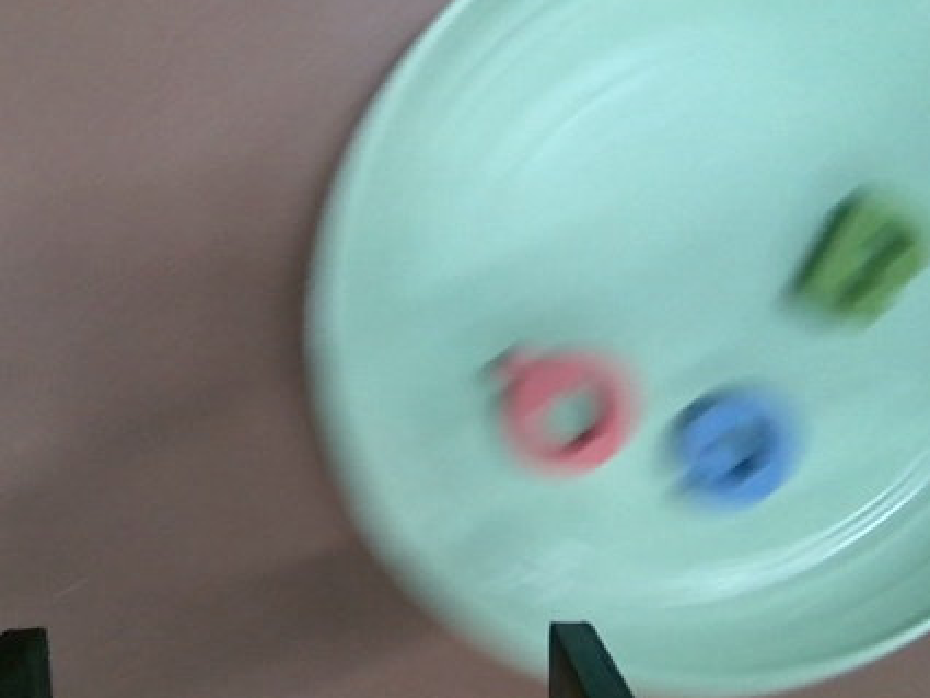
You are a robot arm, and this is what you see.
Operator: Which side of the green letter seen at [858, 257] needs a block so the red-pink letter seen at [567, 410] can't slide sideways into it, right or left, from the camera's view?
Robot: Left.
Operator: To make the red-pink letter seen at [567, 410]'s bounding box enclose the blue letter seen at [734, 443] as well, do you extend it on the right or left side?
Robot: Right.
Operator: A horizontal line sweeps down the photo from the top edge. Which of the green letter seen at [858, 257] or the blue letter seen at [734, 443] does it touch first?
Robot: The green letter.
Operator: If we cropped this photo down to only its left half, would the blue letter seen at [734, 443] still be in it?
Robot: No.
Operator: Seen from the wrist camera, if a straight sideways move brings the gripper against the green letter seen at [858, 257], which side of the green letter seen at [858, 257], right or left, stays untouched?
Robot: Right.
